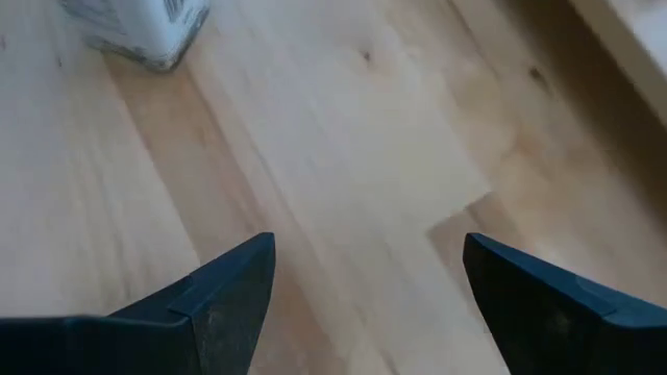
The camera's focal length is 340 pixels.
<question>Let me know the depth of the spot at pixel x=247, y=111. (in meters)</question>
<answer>About 0.149 m.</answer>
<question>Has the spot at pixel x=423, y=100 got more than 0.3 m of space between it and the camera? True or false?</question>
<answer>False.</answer>
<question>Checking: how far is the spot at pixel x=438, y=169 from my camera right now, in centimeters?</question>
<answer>About 16.2 cm.</answer>
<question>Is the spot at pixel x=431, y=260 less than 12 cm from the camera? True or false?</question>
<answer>False.</answer>
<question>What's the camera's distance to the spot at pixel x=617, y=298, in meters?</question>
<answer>About 0.064 m.</answer>
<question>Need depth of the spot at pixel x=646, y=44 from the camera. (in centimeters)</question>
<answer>About 15.1 cm.</answer>
